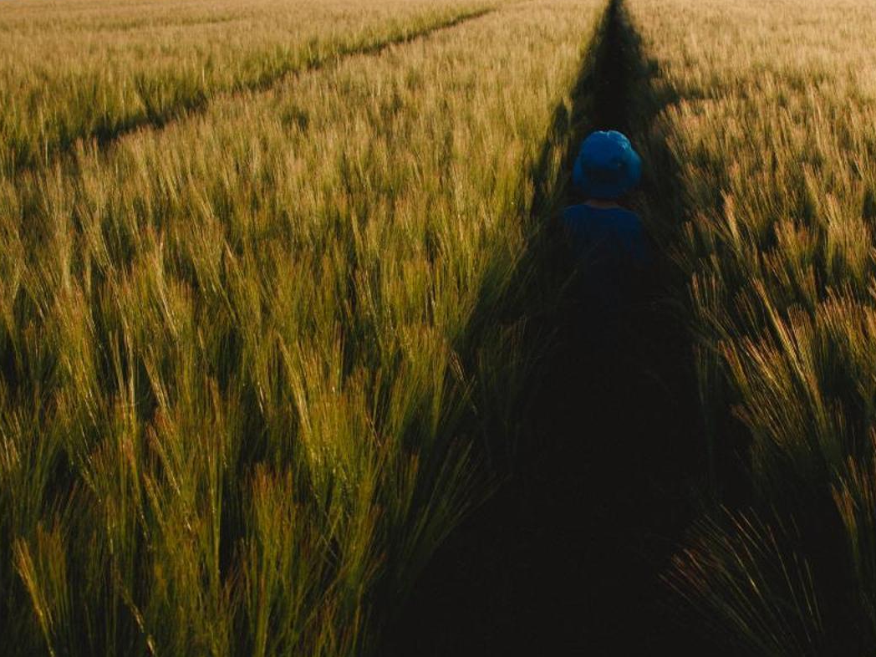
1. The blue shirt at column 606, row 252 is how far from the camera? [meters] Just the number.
2.972
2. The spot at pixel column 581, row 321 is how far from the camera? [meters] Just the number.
2.906
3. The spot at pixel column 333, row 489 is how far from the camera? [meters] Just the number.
1.497
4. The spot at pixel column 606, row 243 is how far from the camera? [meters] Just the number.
2.985
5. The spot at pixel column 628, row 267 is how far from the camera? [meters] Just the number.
2.994
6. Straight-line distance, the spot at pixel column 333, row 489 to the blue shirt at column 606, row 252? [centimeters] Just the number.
161.6
